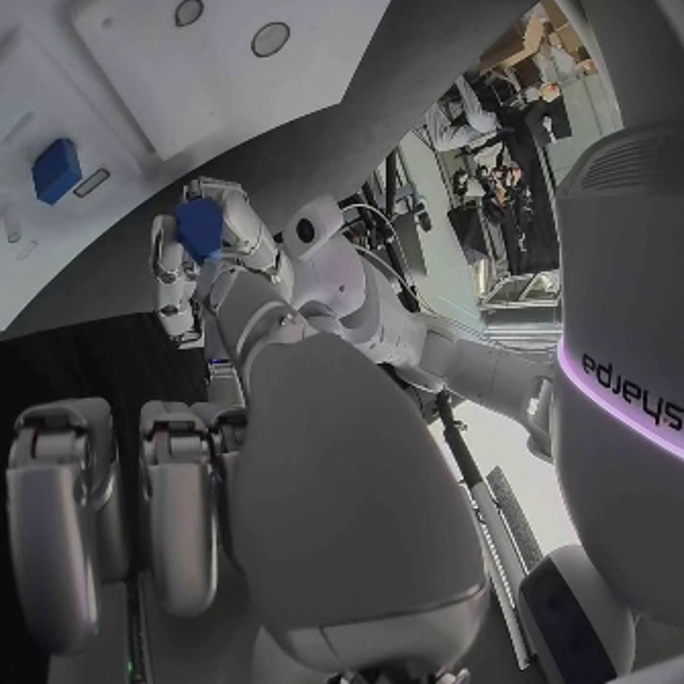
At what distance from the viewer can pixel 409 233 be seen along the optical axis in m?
1.618

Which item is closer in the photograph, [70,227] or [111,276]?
[70,227]

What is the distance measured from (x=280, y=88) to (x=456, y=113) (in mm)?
3092

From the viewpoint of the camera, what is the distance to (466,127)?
2.242 meters

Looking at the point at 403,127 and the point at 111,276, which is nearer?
the point at 111,276

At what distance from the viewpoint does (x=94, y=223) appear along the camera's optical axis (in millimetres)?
149

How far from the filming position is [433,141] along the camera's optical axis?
2495 mm

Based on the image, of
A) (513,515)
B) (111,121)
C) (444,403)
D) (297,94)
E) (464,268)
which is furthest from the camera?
(464,268)

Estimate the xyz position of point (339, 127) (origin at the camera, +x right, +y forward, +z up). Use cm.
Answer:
(0.6, 29.3, 20.2)

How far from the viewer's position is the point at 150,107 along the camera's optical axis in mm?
99

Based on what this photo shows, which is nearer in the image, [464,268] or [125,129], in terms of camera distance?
[125,129]

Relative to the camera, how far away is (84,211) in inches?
4.91

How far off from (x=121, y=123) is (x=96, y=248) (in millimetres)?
145

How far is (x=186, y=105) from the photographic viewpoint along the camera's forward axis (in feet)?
0.389

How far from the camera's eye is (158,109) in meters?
0.105

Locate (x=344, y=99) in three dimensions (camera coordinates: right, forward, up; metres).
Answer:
(0.011, 0.234, 0.189)

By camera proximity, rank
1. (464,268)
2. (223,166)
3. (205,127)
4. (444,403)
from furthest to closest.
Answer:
1. (464,268)
2. (444,403)
3. (223,166)
4. (205,127)

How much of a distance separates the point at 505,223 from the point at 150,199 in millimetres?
3228

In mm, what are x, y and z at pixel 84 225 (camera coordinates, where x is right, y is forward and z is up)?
(-189, 141, 79)

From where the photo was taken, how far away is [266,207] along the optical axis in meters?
0.428

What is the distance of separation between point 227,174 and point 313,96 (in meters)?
0.113

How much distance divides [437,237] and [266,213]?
10.030 ft

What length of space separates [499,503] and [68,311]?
866mm
